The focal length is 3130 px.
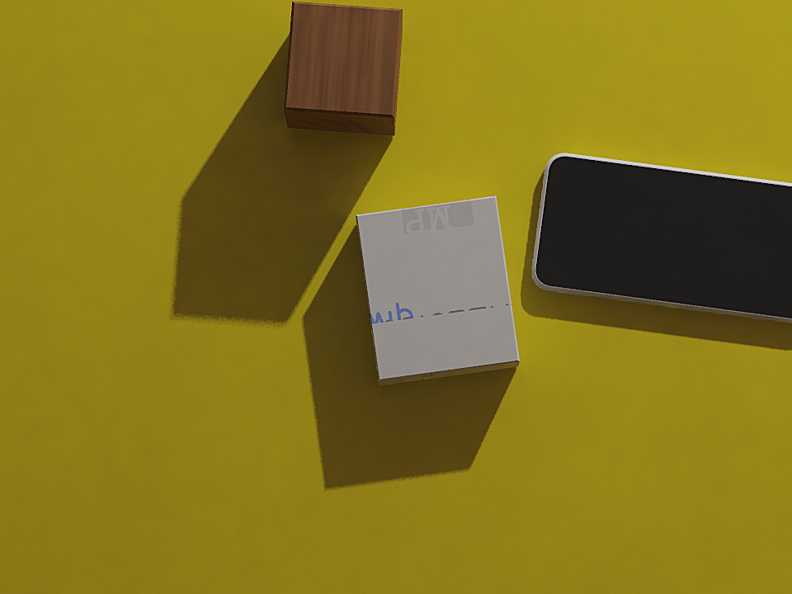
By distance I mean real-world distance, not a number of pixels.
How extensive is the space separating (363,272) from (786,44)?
0.815 ft

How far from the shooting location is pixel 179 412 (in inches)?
62.28

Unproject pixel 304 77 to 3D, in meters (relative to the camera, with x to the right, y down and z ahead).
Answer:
(-0.045, -0.108, 1.546)

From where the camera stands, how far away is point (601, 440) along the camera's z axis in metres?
1.579

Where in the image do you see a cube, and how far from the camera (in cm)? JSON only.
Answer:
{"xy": [343, 68], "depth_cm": 154.6}

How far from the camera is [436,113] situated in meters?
1.599

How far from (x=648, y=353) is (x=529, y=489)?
0.092 m

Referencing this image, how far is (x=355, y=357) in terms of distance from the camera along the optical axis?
1585mm

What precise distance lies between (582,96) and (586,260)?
8.6 centimetres

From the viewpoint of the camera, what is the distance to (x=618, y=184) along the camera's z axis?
1.586 meters

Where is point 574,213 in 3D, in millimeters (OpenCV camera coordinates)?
(90, -42, 1585)

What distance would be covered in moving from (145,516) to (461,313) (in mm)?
190

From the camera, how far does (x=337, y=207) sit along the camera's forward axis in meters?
1.594

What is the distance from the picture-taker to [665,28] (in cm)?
160.4

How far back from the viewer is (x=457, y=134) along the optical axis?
1.598 metres
